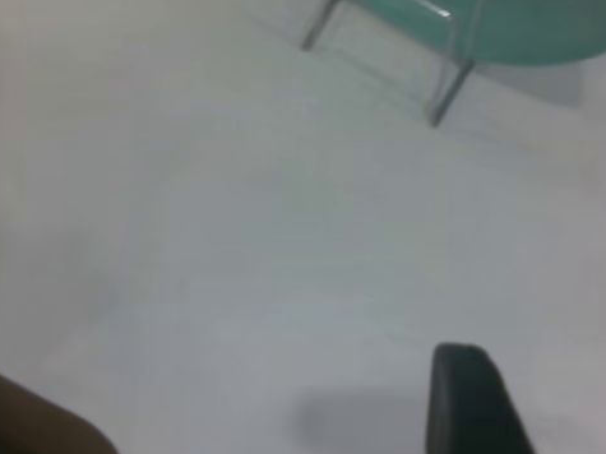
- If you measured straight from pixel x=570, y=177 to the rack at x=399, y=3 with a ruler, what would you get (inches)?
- 5.3 inches
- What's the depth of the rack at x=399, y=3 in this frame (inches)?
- 17.2 inches
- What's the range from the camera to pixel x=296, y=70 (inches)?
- 17.3 inches
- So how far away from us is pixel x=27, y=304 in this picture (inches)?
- 16.0 inches
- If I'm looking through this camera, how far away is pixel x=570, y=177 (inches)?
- 16.9 inches
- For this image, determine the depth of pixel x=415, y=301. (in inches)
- 16.2 inches
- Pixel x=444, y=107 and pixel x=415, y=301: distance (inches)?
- 4.4 inches
